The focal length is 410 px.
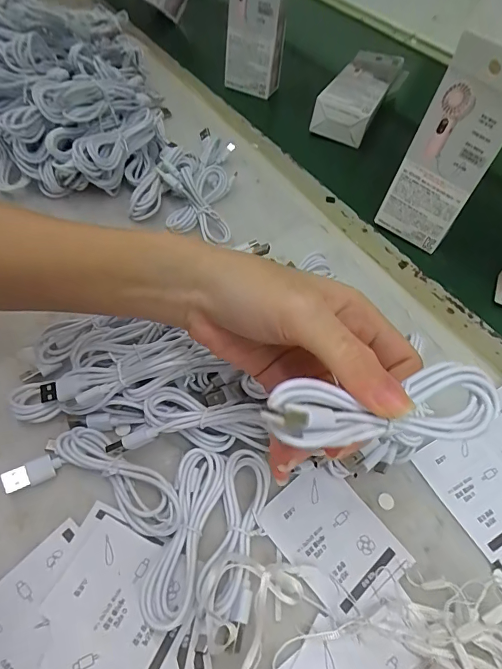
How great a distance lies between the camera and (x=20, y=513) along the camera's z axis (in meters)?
0.238

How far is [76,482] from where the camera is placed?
251 millimetres

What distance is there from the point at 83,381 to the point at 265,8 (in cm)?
48.7

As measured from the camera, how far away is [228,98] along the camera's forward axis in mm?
585

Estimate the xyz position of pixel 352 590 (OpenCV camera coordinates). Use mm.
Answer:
(55, 139, 222)

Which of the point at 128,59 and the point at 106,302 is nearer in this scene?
the point at 106,302

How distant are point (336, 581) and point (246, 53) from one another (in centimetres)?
61.2

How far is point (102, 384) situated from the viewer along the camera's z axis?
0.248m

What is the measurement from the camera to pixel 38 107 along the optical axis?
0.358 metres

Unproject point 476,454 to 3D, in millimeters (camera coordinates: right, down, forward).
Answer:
(151, 80, 275)

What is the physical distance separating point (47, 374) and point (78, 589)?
0.135 metres

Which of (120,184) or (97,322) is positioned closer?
(97,322)

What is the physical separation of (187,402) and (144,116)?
29.9 centimetres

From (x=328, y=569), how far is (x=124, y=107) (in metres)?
0.424

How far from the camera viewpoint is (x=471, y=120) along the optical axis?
12.45 inches

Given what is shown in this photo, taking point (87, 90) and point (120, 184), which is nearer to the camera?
point (87, 90)

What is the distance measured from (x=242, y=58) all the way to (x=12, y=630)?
0.643 m

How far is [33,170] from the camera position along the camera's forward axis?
38.0 cm

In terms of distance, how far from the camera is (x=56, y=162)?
361 mm

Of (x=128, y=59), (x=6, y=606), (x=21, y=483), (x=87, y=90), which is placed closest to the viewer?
(x=6, y=606)

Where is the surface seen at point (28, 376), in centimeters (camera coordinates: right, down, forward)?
(-15.0, 2.9, 27.7)

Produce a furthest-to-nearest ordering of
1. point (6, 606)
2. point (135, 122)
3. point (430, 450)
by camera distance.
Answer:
point (135, 122) → point (430, 450) → point (6, 606)

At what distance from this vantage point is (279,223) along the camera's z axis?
0.420 meters
